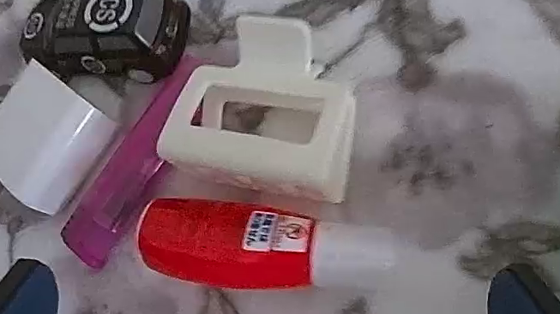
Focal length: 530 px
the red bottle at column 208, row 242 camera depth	14.5 cm
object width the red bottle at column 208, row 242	2.3 cm
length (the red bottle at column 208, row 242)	7.4 cm
